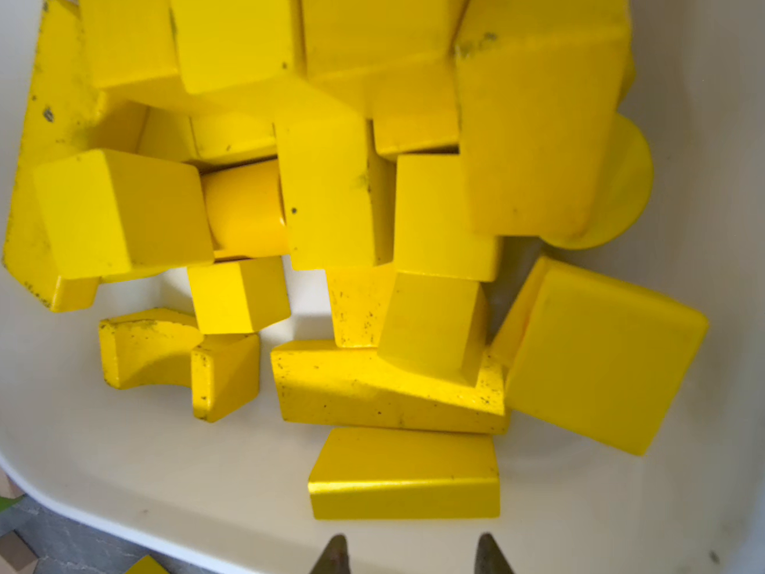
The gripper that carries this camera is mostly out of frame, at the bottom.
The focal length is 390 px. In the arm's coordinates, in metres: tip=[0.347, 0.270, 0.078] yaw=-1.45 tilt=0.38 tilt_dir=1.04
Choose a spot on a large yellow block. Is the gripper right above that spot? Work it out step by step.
Large yellow block: pixel (611, 342)
Going straight down, the gripper lands at: (436, 493)
Error right in the picture ≈ 0.039 m
Error up in the picture ≈ 0.054 m
Picture right, in the arm's axes = (cos(yaw), sin(yaw)) = (cos(-1.45), sin(-1.45)) = (0.121, -0.993)
Picture up, in the arm's axes = (-sin(yaw), cos(yaw)) = (0.993, 0.121)
Move = error right · picture right + error up · picture up = 0.039 · (0.121, -0.993) + 0.054 · (0.993, 0.121) = (0.058, -0.032) m
New position = tip + move = (0.347, 0.270) + (0.058, -0.032) = (0.405, 0.238) m
Length of the move = √(0.058² + (-0.032)²) = 0.066 m
Lined up (within 0.02 m)? 0.066 ≥ 0.02, so no
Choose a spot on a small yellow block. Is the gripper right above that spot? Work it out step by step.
Small yellow block: pixel (383, 475)
Going straight down, the gripper lands at: (436, 493)
Error right in the picture ≈ -0.017 m
Error up in the picture ≈ 0.002 m
Picture right, in the arm's axes = (cos(yaw), sin(yaw)) = (cos(-1.45), sin(-1.45)) = (0.121, -0.993)
Picture up, in the arm's axes = (-sin(yaw), cos(yaw)) = (0.993, 0.121)
Move = error right · picture right + error up · picture up = -0.017 · (0.121, -0.993) + 0.002 · (0.993, 0.121) = (0.000, 0.017) m
New position = tip + move = (0.347, 0.270) + (0.000, 0.017) = (0.347, 0.287) m
Length of the move = √(0.000² + 0.017²) = 0.017 m
Lined up (within 0.02 m)? 0.017 < 0.02, so yes
